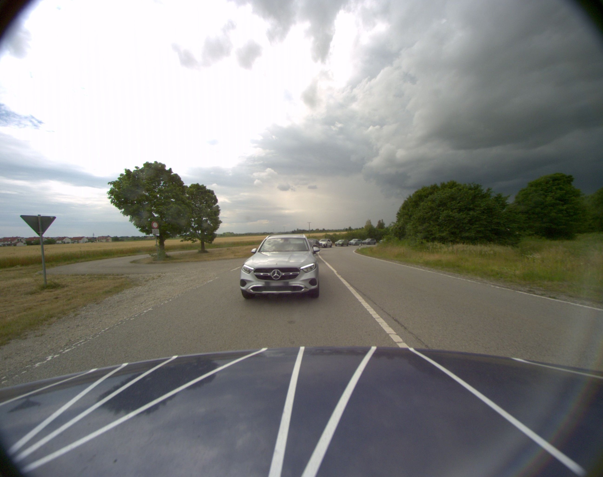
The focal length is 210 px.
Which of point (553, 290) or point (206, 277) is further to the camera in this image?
point (206, 277)

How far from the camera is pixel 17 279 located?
11.2 metres

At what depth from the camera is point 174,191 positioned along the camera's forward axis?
18357 mm

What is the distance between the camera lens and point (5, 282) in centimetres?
1050

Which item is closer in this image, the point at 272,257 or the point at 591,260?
the point at 272,257

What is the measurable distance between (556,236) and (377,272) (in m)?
42.2

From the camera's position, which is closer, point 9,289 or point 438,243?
point 9,289

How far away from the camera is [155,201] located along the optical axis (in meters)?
18.2

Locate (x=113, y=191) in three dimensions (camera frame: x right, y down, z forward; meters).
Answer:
(-13.98, -3.65, 15.67)

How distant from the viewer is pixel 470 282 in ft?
25.4

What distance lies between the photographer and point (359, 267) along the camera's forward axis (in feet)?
37.5

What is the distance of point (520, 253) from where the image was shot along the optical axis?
573 inches

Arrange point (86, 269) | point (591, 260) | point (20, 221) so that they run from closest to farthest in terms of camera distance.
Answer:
point (20, 221) → point (591, 260) → point (86, 269)

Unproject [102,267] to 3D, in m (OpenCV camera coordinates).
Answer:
(-14.60, 1.97, 15.40)

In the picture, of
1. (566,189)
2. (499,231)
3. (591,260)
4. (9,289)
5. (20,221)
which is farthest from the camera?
(566,189)

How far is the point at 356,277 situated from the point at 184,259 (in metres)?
16.6

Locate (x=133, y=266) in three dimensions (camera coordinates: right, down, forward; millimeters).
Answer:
(-12295, 1872, 15396)

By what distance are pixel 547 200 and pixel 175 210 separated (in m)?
48.6

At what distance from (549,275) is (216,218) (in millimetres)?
25264

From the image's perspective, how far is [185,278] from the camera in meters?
9.66

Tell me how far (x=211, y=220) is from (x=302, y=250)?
19.3 m

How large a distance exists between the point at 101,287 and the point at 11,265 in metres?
16.8

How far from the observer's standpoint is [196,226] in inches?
978
